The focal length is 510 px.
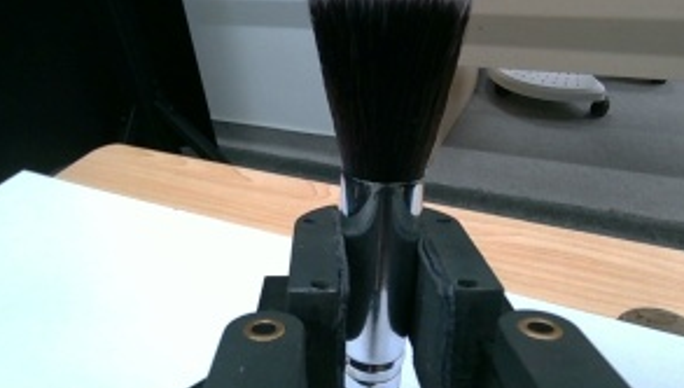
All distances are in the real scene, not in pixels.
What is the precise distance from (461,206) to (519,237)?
1.04 metres

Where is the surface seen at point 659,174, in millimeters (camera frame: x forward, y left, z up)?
(1409, -870, 53)

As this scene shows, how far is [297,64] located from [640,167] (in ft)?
3.33

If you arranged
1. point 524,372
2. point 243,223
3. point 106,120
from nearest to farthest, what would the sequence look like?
1. point 524,372
2. point 243,223
3. point 106,120

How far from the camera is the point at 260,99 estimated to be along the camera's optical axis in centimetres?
161.2

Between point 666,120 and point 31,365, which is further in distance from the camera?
point 666,120

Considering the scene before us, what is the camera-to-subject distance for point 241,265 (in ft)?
1.14

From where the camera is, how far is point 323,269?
3.19 inches

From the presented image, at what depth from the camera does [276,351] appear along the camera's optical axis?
6.5 centimetres

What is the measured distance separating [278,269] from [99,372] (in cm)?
12.3

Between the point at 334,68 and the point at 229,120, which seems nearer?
the point at 334,68

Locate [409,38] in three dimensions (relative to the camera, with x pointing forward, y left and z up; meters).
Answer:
(0.073, -0.009, 0.022)

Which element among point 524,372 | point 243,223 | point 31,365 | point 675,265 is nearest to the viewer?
point 524,372

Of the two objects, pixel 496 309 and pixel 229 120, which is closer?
pixel 496 309

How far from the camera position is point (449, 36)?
74 millimetres

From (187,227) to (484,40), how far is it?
111.1 cm

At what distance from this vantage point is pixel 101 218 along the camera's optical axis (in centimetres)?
41.2

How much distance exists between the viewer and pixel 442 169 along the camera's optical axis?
5.081 ft

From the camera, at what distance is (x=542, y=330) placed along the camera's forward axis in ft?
0.24

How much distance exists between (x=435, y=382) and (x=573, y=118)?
5.969 ft

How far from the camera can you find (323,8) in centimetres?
7.5

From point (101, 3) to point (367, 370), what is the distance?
144.4 cm

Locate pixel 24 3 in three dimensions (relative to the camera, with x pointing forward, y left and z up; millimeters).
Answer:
(1202, 754, 452)
